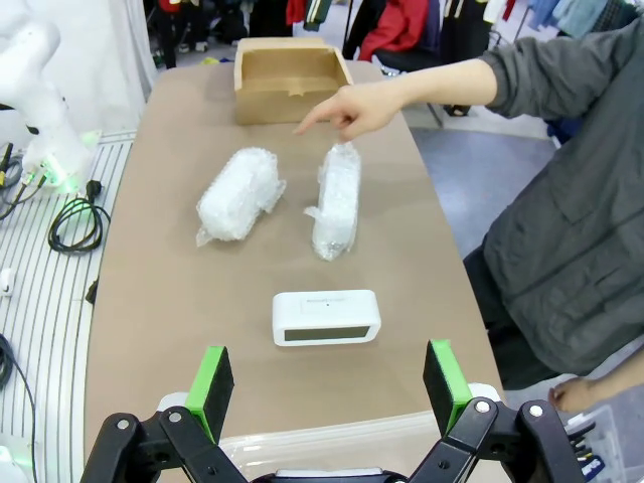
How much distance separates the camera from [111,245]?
54.6cm

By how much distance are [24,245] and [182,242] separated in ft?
1.648

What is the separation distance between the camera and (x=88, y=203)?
0.715 meters

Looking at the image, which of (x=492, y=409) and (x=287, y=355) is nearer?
(x=492, y=409)

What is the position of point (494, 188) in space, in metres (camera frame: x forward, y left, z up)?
(2.067, -1.054, 0.372)

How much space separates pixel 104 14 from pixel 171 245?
1.489 m

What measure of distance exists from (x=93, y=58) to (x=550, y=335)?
207.8 cm

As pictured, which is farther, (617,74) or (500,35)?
(500,35)

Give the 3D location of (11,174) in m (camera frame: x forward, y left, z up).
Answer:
(0.780, 0.914, 0.220)

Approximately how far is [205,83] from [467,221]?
60.80 inches

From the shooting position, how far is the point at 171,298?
0.507 metres

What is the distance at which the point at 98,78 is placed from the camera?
1494mm

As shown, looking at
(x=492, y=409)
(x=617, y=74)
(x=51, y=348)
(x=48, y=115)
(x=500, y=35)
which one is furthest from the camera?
(x=500, y=35)

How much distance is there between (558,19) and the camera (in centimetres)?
218.0

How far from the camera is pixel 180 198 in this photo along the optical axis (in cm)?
61.1

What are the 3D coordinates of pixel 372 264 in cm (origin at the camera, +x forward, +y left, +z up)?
(57.2, -7.8, -2.3)

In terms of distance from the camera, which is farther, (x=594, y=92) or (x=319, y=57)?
(x=319, y=57)

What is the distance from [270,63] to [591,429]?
1.878m

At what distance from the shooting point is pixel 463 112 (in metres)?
2.434

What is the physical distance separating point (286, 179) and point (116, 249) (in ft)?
1.061

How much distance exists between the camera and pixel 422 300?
1.784ft

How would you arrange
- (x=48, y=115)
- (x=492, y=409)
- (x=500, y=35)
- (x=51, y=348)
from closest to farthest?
1. (x=492, y=409)
2. (x=51, y=348)
3. (x=48, y=115)
4. (x=500, y=35)

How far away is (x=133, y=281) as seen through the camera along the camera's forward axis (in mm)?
515
